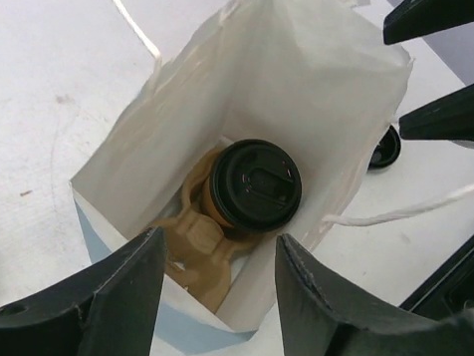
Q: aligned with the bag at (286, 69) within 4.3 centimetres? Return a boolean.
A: False
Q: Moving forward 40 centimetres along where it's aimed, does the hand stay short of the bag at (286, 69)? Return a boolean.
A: False
